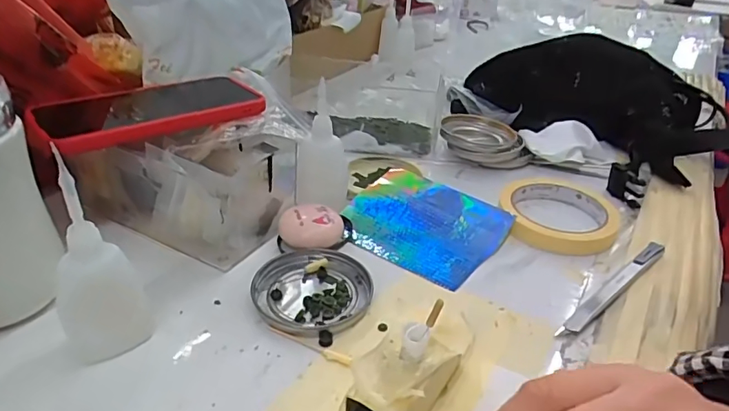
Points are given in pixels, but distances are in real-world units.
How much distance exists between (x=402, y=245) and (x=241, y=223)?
0.124m

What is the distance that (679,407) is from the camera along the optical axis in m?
0.174

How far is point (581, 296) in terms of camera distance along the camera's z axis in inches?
14.24

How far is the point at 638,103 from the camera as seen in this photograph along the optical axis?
580 mm

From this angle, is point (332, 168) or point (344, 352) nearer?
point (344, 352)

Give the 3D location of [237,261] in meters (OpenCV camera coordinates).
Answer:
(-0.093, 0.041, 0.374)

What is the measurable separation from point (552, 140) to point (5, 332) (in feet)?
1.641

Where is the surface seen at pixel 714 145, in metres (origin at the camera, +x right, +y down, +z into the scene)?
(0.343, -0.059, 0.502)

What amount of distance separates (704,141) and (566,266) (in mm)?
237

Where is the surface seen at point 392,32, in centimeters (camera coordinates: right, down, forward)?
(4.7, -28.9, 85.4)

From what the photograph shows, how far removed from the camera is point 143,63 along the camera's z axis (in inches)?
18.36

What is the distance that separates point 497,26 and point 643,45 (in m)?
0.409

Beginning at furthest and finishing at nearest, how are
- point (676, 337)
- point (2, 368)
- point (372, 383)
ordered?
point (676, 337) > point (2, 368) > point (372, 383)

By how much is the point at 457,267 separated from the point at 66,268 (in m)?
0.254

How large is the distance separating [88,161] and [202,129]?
0.282 feet

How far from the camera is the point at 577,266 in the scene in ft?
1.298

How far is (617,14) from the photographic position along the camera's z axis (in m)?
1.374

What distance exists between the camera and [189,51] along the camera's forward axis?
481mm

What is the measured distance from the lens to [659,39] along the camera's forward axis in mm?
1304

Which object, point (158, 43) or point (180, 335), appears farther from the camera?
point (158, 43)

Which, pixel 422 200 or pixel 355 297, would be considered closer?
pixel 355 297

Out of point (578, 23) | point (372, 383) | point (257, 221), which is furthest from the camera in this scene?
point (578, 23)

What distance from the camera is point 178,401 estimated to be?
274 mm
